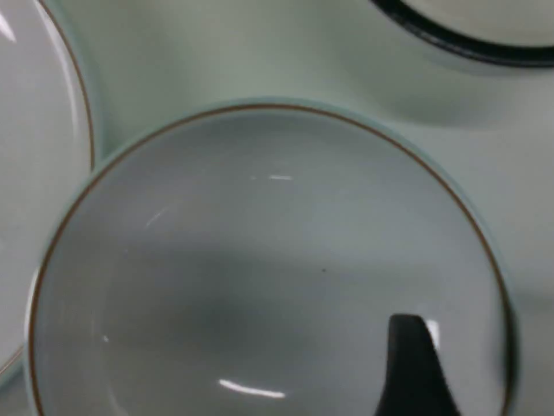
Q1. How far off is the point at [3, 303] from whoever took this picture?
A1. 192 mm

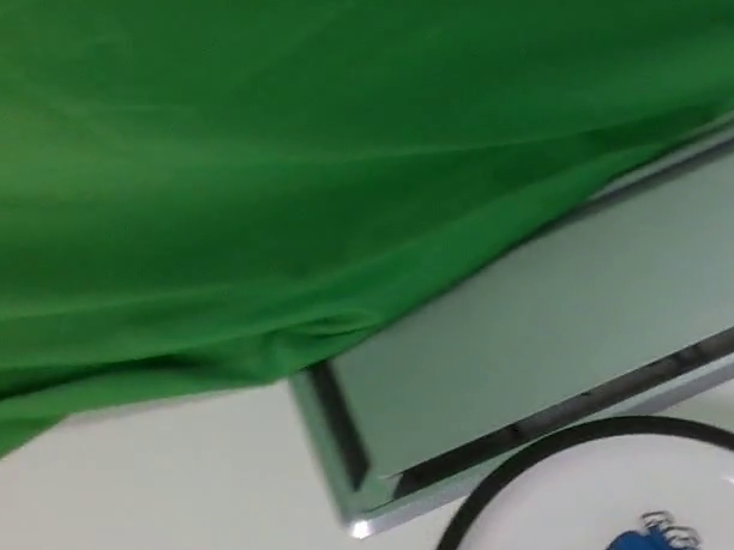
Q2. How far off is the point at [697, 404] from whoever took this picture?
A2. 462 mm

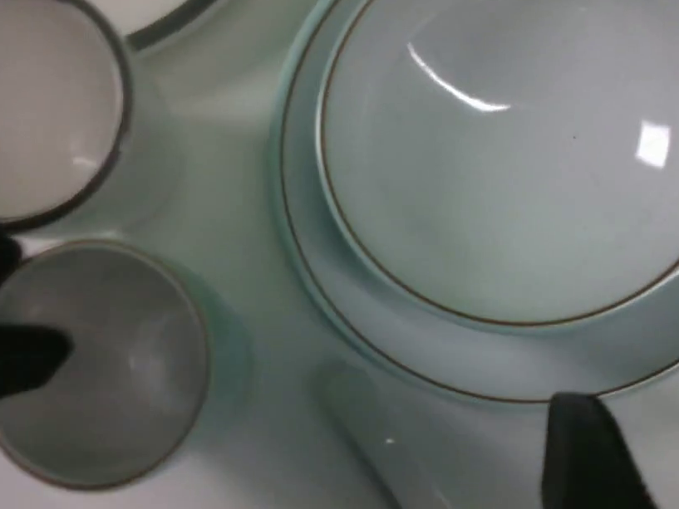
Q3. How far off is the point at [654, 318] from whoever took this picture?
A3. 250 mm

